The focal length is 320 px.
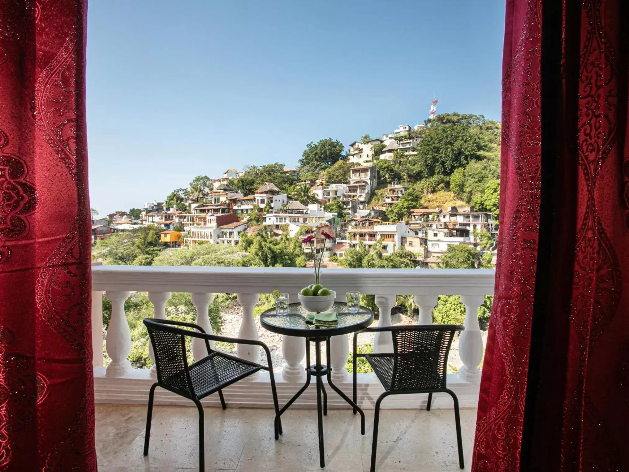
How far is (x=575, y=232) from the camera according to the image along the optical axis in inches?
33.5

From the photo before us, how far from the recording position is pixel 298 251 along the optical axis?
20.4ft

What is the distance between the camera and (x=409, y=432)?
1643mm

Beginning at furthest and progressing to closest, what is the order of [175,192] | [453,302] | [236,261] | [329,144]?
[236,261] > [175,192] > [329,144] > [453,302]

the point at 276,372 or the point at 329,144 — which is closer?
the point at 276,372

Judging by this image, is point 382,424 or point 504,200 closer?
point 504,200

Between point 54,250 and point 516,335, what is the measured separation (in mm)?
1300

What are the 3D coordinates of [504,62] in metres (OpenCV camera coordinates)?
(0.59, -0.54, 0.98)

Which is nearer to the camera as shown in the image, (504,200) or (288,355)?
(504,200)

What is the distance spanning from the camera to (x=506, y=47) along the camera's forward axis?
980 millimetres

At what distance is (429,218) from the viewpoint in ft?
17.9

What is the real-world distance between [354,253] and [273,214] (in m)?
1.92

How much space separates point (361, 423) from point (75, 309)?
1367mm

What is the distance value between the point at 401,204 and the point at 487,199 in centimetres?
206

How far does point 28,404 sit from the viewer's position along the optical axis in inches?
36.4

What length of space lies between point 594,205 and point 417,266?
20.4 feet

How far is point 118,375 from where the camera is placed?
1.96m

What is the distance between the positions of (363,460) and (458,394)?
698 millimetres

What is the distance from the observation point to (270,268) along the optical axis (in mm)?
1826

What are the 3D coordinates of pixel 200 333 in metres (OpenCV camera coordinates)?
(-0.53, 0.46, 1.56)

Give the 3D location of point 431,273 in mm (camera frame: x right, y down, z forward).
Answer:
(622, 196, 1690)

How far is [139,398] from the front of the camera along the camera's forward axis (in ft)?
6.45

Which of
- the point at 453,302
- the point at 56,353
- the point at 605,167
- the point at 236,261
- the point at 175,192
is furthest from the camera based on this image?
the point at 236,261
